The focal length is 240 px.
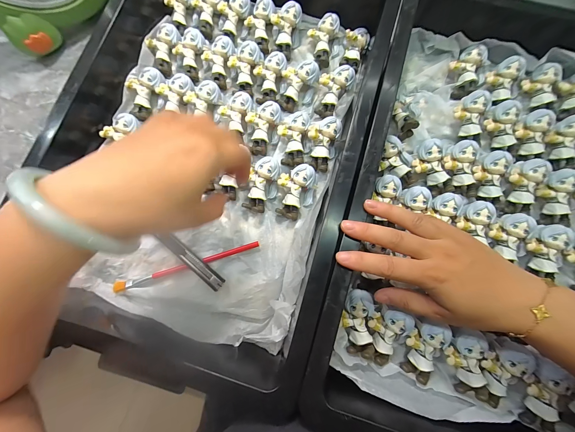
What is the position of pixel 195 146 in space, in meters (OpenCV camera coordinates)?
(-0.057, -0.043, 0.151)

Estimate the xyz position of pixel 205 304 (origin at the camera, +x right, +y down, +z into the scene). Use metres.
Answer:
(-0.087, 0.094, 0.259)

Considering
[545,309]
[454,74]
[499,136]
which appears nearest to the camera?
[545,309]

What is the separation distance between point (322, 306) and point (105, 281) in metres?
0.26

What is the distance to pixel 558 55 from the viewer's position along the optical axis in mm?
269

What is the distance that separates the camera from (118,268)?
27.7 cm

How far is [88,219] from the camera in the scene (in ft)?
0.40

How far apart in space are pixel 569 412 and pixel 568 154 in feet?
0.84

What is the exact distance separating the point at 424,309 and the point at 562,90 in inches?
12.02

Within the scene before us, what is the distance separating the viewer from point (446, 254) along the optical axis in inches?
7.53

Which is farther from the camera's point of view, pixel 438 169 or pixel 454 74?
pixel 454 74

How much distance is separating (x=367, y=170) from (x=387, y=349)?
17.5 cm

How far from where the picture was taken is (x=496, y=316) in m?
0.18

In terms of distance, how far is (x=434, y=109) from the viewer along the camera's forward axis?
0.987ft

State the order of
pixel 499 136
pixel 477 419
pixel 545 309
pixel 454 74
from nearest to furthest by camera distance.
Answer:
pixel 545 309, pixel 477 419, pixel 499 136, pixel 454 74

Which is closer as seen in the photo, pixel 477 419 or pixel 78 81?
pixel 477 419

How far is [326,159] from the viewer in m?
0.28

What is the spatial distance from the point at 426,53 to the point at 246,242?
0.32 metres

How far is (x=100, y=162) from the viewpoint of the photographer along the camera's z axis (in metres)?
0.14

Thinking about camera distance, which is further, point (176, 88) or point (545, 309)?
point (176, 88)

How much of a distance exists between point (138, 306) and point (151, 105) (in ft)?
0.78

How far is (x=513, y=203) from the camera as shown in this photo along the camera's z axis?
271 millimetres

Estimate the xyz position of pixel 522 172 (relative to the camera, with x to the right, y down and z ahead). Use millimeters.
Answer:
(253, -47, 262)
